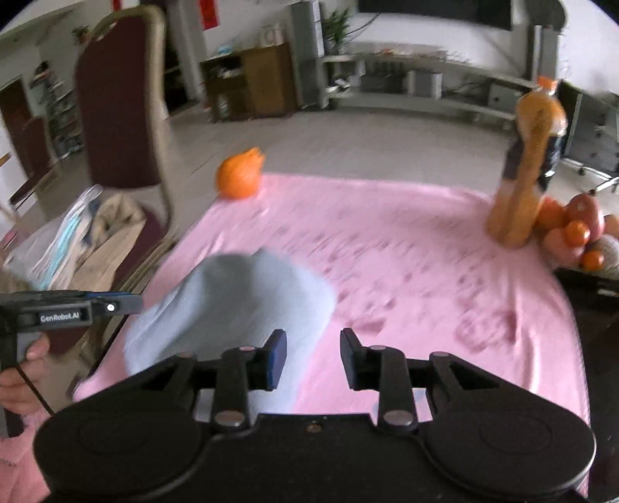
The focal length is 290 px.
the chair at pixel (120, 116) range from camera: 47 cm
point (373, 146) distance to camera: 164 cm
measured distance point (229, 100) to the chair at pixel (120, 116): 205 cm
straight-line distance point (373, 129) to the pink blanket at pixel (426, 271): 172 cm
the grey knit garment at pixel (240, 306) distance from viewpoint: 31 cm
